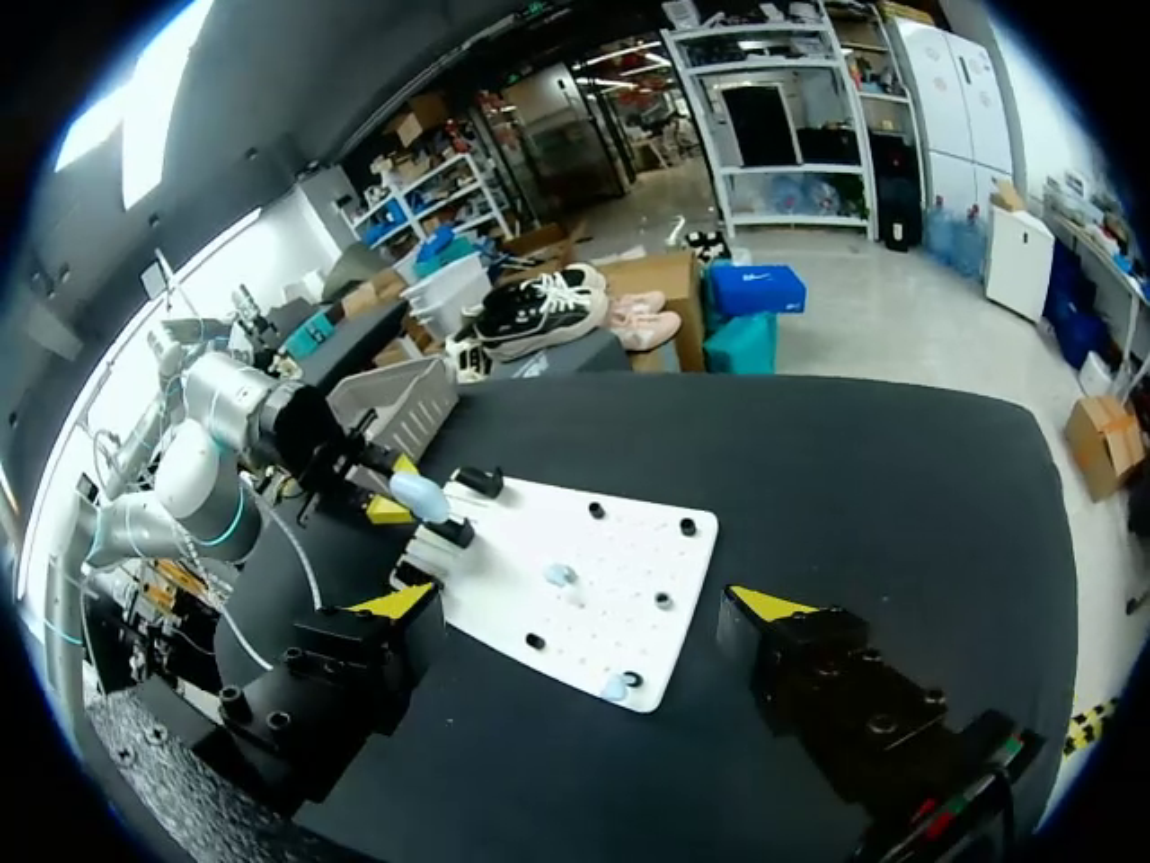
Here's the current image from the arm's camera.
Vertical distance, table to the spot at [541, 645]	1.6 cm
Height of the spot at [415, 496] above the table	10.4 cm
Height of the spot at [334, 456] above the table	14.1 cm
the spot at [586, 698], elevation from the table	0.0 cm
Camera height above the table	27.0 cm
